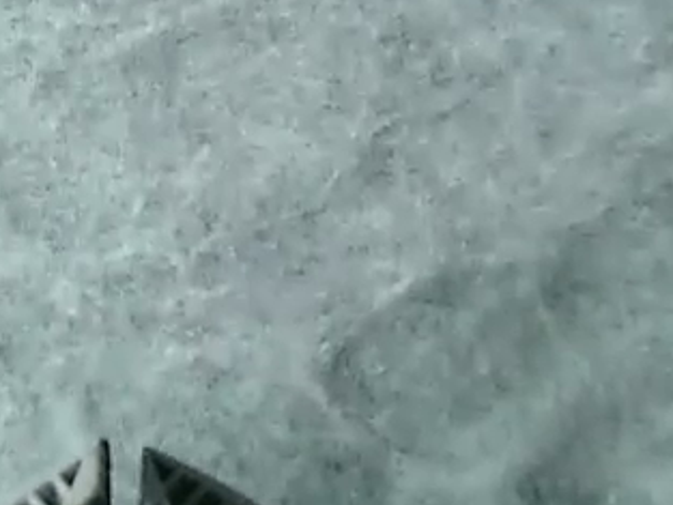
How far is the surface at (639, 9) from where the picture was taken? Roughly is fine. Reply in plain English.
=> I'd say 199 mm.
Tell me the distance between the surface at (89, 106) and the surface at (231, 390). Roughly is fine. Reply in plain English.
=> Around 65 mm, point to point.
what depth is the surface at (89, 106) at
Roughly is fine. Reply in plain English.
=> The depth is 189 mm.
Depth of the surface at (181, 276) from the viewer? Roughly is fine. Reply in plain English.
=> Close to 176 mm.
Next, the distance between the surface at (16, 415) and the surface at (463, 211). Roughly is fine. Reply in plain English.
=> Straight line: 89 mm.
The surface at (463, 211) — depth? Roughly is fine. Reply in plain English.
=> Estimated at 181 mm.
